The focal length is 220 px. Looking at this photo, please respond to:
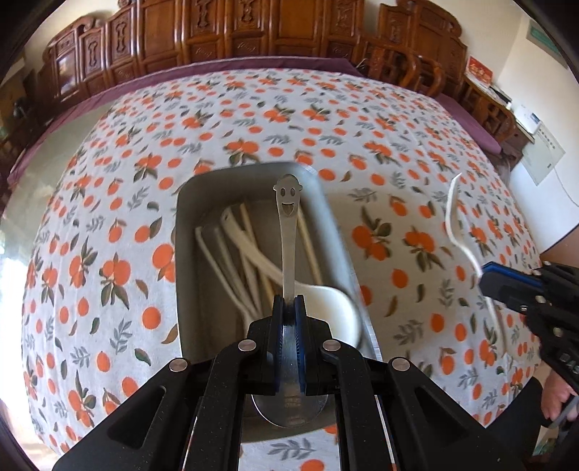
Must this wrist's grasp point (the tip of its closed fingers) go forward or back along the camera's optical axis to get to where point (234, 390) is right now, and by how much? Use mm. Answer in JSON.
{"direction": "back", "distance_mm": 73}

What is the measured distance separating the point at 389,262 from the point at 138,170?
0.346 metres

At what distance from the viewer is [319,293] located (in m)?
0.162

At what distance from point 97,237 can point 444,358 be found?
42.5cm

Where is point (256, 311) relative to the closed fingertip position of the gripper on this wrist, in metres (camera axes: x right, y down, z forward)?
(-0.028, 0.021, 0.054)

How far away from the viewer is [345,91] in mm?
408

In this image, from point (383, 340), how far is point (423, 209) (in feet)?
0.602

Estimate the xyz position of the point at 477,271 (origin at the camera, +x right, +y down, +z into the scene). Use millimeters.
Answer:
(261, 34, 225)

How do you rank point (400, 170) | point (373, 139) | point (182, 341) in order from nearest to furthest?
point (182, 341), point (400, 170), point (373, 139)

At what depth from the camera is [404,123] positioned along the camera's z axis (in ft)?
1.224

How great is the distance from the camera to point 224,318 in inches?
7.07

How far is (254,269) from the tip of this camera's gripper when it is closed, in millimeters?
76

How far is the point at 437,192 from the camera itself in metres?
0.281

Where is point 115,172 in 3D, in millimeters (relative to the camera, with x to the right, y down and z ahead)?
(-263, -113, 249)

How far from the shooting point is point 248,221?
0.702ft

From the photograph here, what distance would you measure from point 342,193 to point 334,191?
10mm

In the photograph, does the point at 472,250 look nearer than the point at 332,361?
No

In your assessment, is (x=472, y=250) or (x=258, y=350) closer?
(x=258, y=350)

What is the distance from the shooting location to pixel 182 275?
15.0 cm

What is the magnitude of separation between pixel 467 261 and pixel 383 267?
14.5cm

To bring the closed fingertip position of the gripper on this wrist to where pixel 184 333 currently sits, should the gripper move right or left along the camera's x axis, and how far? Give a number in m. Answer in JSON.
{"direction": "left", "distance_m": 0.068}

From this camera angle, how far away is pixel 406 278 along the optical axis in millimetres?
212

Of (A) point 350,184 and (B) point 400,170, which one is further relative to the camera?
(B) point 400,170

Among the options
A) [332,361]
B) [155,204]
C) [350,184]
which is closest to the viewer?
[332,361]

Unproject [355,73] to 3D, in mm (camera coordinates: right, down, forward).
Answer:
(304, -794, 760)

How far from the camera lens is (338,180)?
265mm
